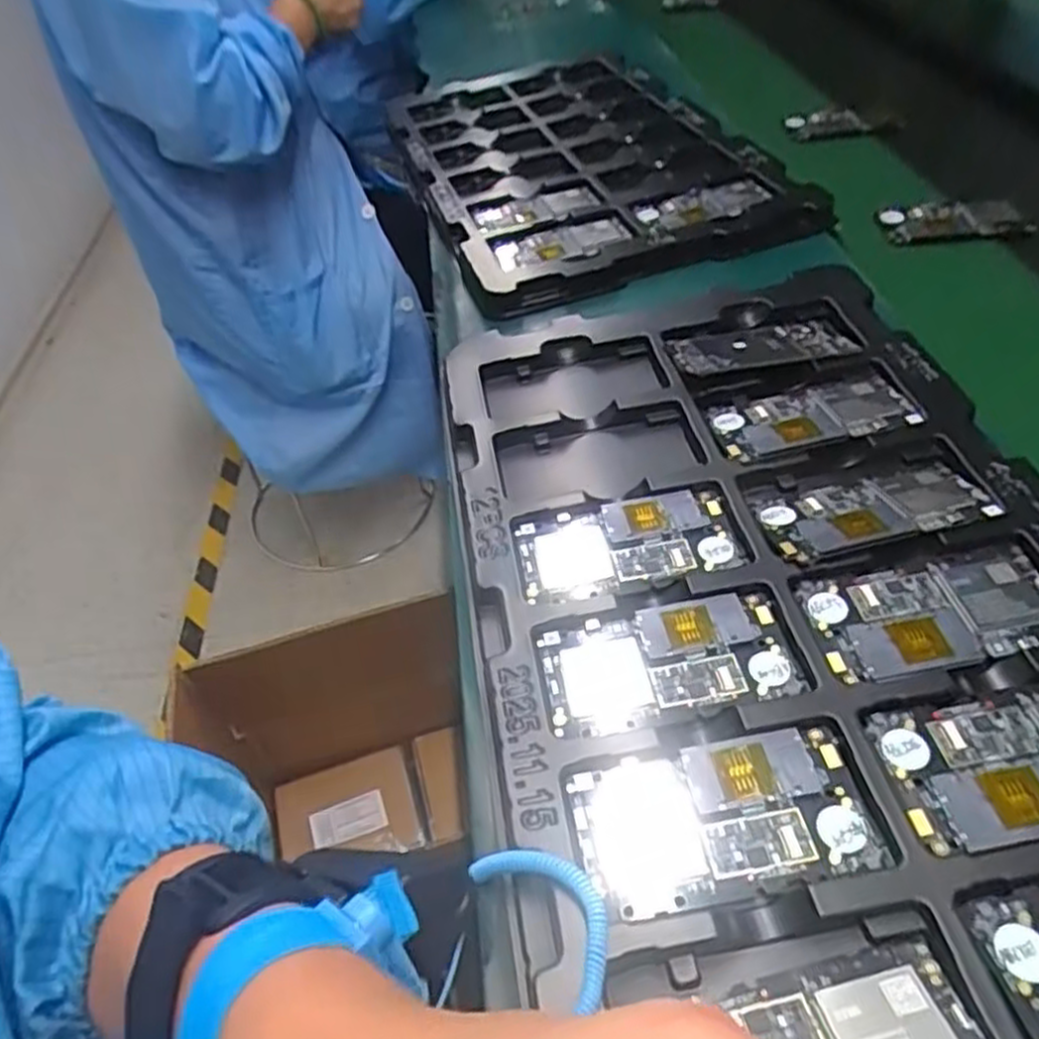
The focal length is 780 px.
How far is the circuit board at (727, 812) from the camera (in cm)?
34.2
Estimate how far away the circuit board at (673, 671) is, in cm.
40.2
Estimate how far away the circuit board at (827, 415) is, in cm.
51.3
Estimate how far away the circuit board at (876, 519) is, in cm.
45.4
